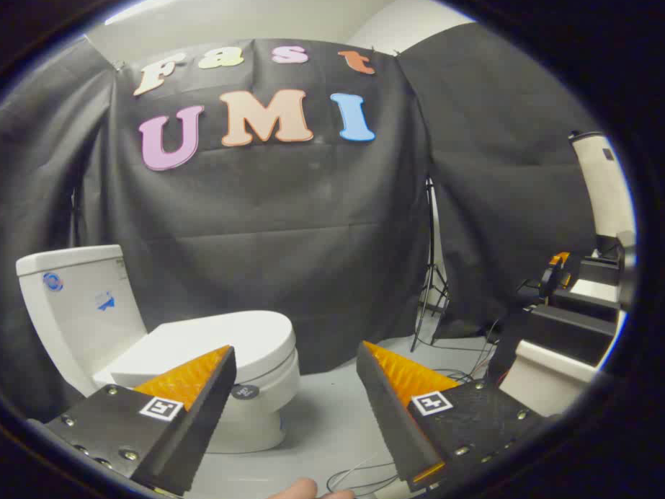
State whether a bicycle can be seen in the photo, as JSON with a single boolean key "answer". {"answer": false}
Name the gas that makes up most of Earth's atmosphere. Nitrogen makes up most of Earth's atmosphere.
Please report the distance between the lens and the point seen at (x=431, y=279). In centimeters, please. 123.1 cm.
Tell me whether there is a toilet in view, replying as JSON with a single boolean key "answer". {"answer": true}
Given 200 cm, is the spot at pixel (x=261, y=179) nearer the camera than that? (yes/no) Yes.
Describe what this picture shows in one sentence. A fisheye view past two gripper jaws with orange inner surfaces shows a white toilet with its lid closed in front of black cloth with colorful letters reading "Fast UMI".
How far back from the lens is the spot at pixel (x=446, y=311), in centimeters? 116.5 cm.
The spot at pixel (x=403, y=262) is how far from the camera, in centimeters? 104.6 cm.
